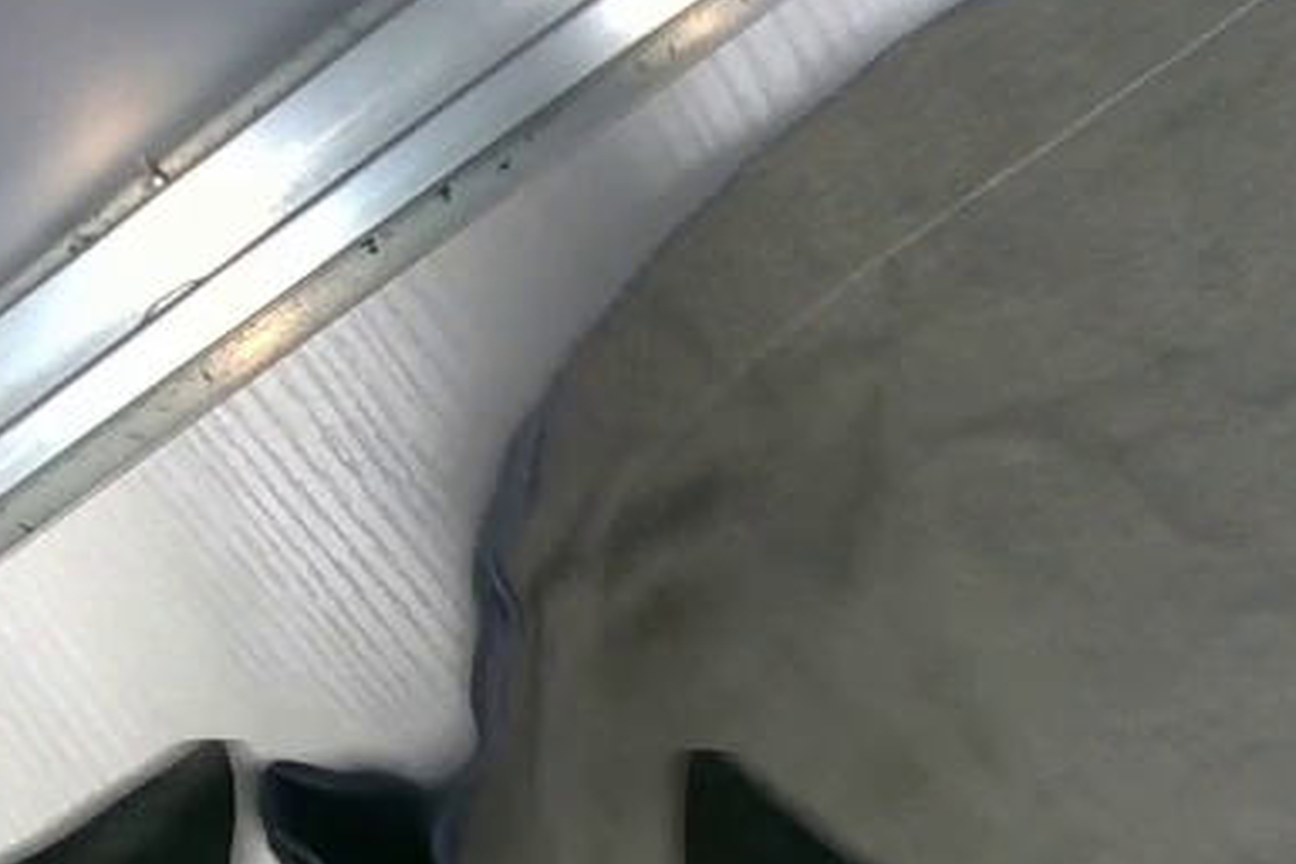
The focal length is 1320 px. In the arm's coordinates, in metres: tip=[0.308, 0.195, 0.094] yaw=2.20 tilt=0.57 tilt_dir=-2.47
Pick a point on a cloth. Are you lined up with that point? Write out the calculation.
Cloth: pixel (1081, 474)
Going straight down, the gripper lands at: (491, 591)
Error right in the picture ~ 0.097 m
Error up in the picture ~ 0.020 m
Picture right, in the arm's axes = (cos(yaw), sin(yaw)) = (cos(2.20), sin(2.20)) = (-0.589, 0.808)
Picture up, in the arm's axes = (-sin(yaw), cos(yaw)) = (-0.808, -0.589)
Move = error right * picture right + error up * picture up = 0.097 * (-0.589, 0.808) + 0.020 * (-0.808, -0.589) = (-0.073, 0.067) m
Target = tip + move = (0.308, 0.195) + (-0.073, 0.067) = (0.235, 0.262) m
Distance to move = sqrt((-0.073)**2 + 0.067**2) = 0.099 m
Lined up (within 0.02 m)? 0.099 >= 0.02, so no
